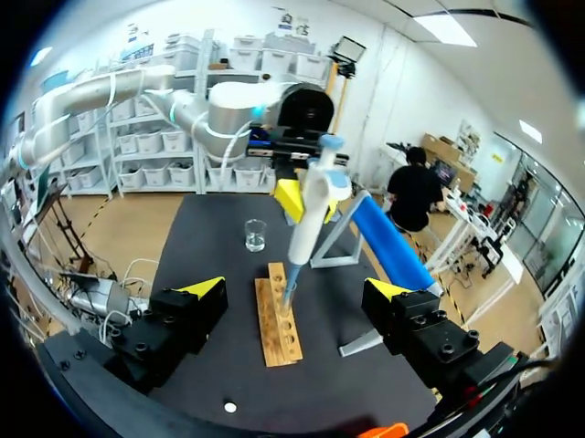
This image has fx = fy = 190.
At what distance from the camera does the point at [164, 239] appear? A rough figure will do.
142 cm
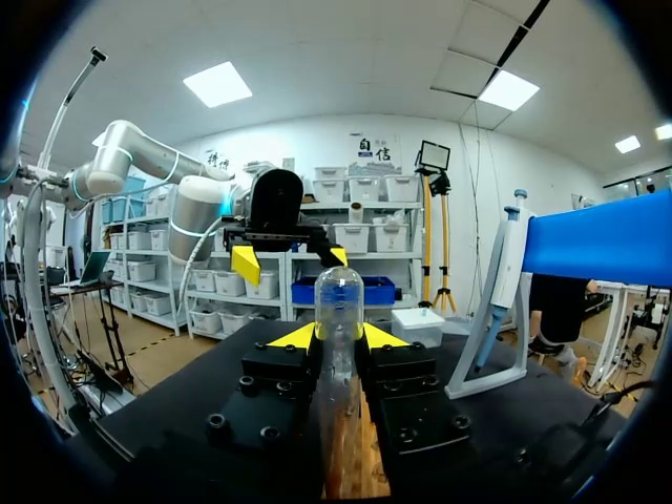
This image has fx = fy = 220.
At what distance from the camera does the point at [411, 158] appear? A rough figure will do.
231 cm
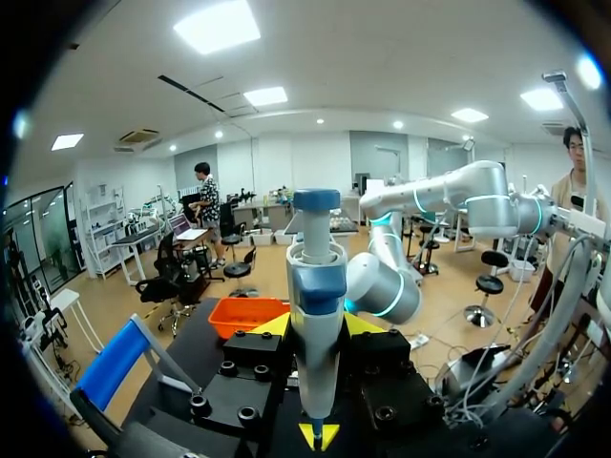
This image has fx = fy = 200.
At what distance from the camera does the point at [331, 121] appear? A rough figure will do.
393 cm
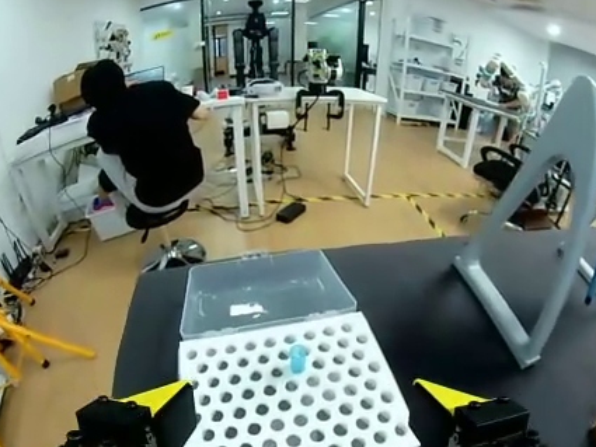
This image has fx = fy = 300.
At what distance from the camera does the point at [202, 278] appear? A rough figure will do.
28 cm
